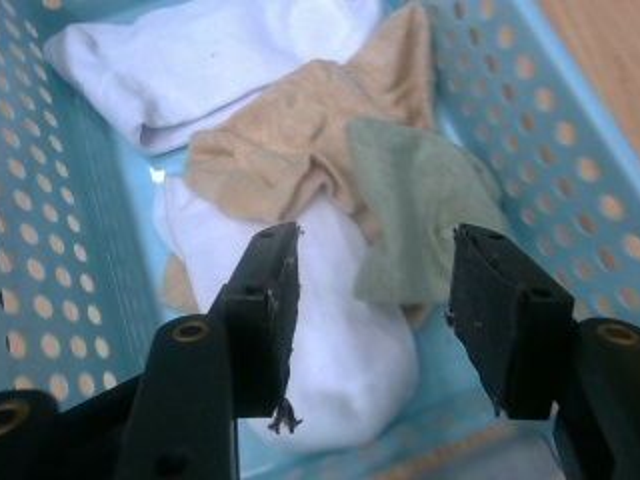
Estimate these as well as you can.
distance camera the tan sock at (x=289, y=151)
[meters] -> 0.215m
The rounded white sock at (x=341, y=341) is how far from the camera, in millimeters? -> 180mm
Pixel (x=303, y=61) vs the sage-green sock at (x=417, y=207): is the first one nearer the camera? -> no
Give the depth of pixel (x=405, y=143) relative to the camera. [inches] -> 7.3in
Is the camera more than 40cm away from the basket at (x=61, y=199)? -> no
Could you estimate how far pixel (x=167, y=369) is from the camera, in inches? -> 2.4in
